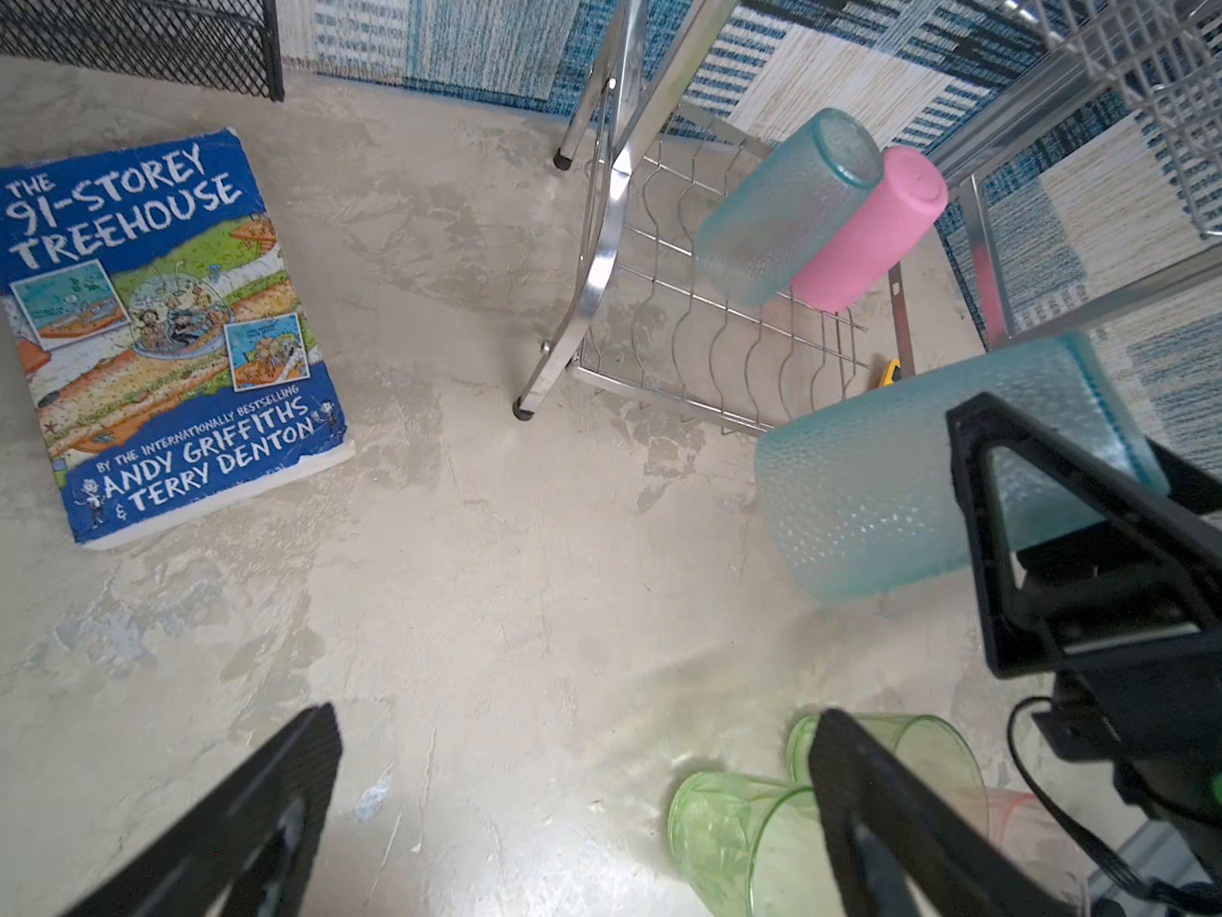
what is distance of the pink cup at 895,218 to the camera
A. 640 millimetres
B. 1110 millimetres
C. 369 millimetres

C.

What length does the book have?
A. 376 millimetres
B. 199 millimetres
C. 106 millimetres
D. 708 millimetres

B.

